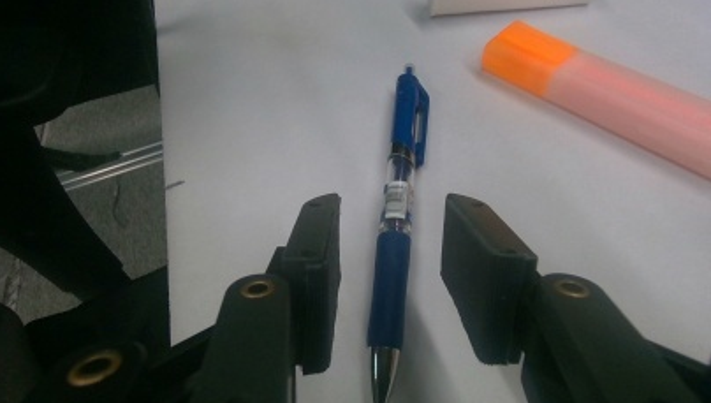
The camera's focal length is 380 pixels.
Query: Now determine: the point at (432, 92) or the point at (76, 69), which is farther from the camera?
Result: point at (76, 69)
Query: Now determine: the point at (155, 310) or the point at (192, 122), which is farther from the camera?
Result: point at (155, 310)
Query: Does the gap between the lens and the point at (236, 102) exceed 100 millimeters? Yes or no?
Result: Yes
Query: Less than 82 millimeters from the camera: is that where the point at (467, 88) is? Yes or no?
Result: No
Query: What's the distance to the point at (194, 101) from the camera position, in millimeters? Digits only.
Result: 200
